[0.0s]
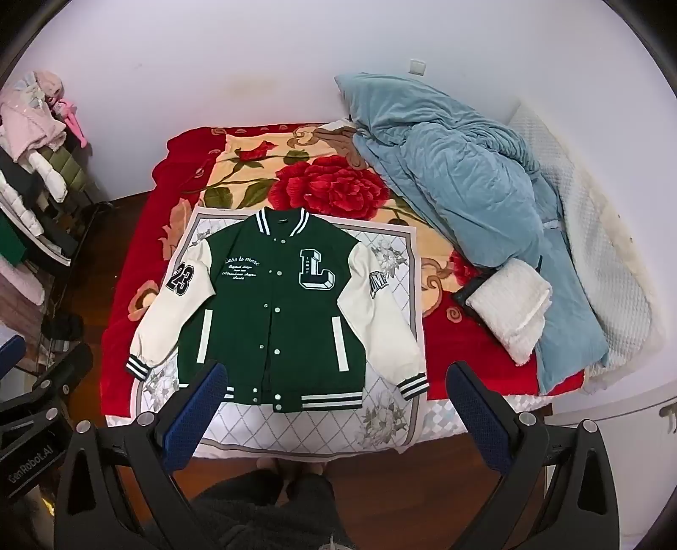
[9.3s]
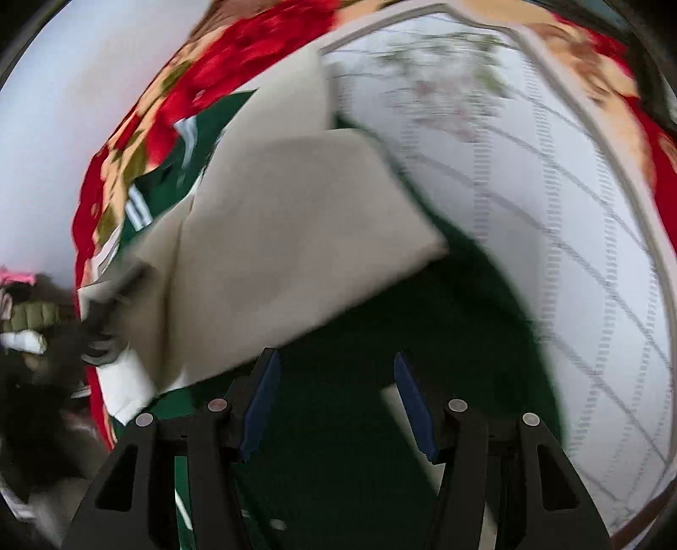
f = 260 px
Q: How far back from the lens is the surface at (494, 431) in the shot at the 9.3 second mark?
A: 5.8 centimeters
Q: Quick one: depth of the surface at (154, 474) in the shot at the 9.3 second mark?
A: 3.9 centimeters
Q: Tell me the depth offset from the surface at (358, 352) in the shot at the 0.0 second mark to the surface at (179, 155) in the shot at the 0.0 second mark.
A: 29.5 centimeters
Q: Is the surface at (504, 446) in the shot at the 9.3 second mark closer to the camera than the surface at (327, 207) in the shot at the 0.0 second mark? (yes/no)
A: Yes
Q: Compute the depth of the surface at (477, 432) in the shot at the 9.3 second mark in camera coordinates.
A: 5.4 centimeters
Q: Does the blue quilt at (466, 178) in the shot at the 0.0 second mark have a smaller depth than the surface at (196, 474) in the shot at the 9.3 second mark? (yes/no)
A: No
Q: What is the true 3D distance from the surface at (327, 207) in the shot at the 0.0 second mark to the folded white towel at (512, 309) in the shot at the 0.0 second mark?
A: 73.1 centimeters
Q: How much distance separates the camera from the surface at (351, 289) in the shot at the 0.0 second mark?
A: 75.8 centimeters
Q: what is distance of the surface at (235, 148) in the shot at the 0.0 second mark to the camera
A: 103.3 centimeters
